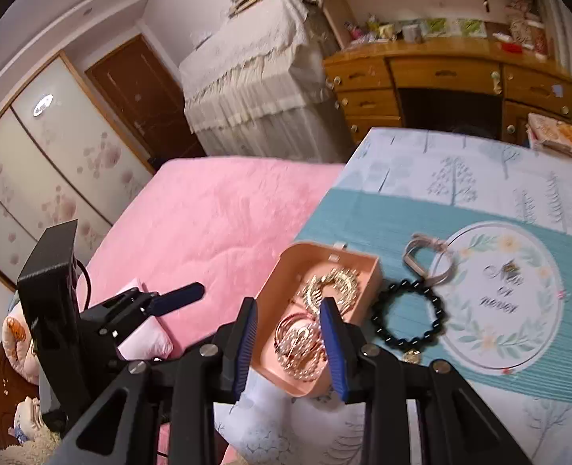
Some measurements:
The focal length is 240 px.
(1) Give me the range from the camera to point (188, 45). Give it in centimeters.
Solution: 191.3 centimeters
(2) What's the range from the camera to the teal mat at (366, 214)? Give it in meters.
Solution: 0.368 meters
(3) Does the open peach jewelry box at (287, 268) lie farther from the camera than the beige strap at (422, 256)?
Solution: Yes
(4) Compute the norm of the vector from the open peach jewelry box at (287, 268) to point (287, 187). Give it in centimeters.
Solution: 43.4 centimeters
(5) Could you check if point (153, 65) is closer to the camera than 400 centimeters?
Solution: Yes
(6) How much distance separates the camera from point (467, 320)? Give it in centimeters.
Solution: 20.1 centimeters
